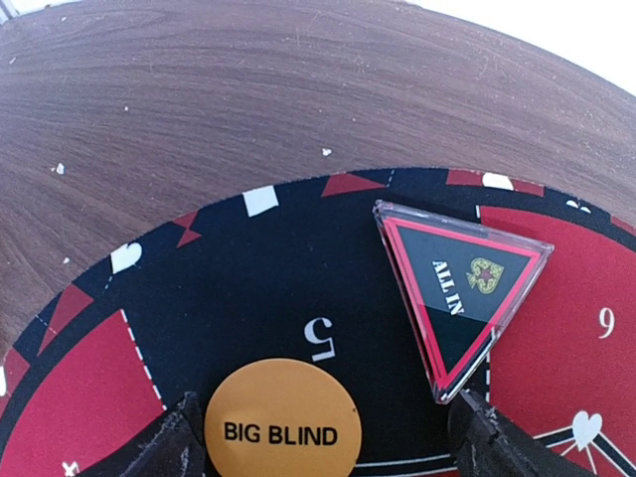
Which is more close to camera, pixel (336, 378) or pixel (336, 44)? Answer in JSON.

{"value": "pixel (336, 378)"}

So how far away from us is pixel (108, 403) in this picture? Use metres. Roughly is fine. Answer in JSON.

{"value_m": 0.09}

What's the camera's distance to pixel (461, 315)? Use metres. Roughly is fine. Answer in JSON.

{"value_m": 0.10}

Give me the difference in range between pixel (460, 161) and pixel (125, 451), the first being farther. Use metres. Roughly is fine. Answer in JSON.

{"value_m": 0.07}

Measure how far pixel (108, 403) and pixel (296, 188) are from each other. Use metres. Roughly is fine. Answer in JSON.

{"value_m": 0.11}

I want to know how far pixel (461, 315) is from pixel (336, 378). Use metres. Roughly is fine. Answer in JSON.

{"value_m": 0.04}

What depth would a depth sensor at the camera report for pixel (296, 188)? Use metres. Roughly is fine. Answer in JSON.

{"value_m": 0.12}

